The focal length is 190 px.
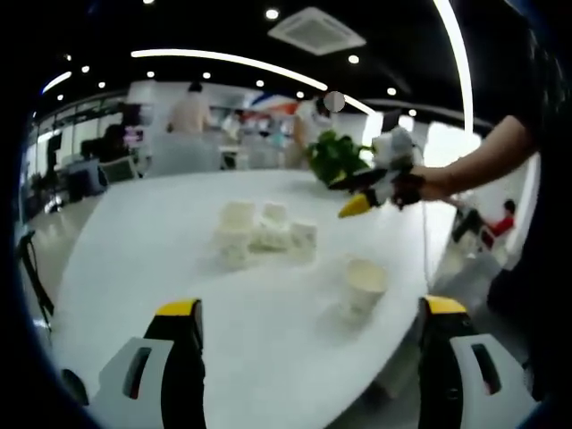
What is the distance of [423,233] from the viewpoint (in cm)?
66.5

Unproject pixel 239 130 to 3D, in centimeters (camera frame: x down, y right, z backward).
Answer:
(-229.5, -171.2, -429.6)

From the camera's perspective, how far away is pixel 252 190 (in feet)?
2.662

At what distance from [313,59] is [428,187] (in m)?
4.059

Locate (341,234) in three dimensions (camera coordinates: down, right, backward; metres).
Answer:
(0.044, 0.105, -0.545)

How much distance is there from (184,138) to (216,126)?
154.62 inches

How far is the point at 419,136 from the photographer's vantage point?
398.9 centimetres

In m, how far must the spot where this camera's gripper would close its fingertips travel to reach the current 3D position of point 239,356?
0.153

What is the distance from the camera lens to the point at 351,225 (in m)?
0.618

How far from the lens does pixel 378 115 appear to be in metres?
4.656

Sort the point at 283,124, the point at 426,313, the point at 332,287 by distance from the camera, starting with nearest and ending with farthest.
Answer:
the point at 426,313
the point at 332,287
the point at 283,124

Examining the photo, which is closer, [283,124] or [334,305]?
[334,305]

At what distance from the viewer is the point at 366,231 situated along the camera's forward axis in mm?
596

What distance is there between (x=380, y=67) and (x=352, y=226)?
3731 mm

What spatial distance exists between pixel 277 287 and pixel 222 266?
0.116 m

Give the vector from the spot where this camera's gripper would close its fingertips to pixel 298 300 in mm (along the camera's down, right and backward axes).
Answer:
(83, -8, -167)

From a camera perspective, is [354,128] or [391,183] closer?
[391,183]

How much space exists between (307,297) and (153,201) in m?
0.640

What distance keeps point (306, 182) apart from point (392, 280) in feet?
2.781

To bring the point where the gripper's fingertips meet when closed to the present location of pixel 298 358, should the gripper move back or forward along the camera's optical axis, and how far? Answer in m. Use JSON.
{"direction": "forward", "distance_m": 0.069}

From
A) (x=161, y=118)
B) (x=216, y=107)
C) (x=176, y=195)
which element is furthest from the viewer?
(x=216, y=107)

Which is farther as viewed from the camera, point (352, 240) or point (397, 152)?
point (352, 240)

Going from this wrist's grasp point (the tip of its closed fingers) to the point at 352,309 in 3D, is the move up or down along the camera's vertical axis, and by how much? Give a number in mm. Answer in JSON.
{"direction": "down", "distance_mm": 76}

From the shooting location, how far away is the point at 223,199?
0.651 meters

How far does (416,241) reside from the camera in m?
0.580

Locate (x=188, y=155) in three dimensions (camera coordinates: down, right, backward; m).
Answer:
(-0.389, -0.712, -0.944)

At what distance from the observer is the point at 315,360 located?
0.634 feet
